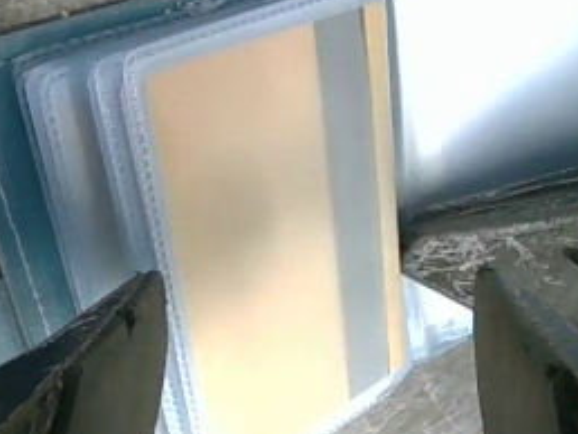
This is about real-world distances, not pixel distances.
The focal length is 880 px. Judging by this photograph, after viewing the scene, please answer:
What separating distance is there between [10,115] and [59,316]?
3.8 centimetres

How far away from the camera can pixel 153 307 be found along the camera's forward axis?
0.463 feet

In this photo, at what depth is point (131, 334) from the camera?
12.4 cm

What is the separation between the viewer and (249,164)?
0.16 metres

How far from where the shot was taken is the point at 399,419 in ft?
0.74

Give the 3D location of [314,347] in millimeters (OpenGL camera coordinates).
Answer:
(5, -27, -183)

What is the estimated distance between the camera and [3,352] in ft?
0.52

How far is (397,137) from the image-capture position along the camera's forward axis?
18.6 cm

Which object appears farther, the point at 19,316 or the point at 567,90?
the point at 567,90

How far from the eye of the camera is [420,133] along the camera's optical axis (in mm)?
187

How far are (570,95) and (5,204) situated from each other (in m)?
0.12

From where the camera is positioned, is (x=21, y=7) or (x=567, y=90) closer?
(x=21, y=7)

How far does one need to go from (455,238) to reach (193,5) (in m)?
0.07

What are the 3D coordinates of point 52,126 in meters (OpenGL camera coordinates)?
(-0.038, 0.015, -0.143)

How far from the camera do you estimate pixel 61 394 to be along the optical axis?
9.6 centimetres

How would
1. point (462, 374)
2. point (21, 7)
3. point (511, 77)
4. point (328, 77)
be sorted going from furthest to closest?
point (462, 374) → point (511, 77) → point (328, 77) → point (21, 7)

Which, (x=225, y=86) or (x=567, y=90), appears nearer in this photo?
(x=225, y=86)

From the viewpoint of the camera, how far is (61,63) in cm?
14.1

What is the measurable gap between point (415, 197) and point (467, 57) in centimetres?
3.3

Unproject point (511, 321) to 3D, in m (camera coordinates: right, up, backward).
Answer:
(0.031, -0.014, -0.120)

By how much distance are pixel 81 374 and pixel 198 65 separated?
62mm

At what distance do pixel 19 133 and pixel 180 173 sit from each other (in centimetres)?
2.7

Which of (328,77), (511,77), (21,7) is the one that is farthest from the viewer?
(511,77)
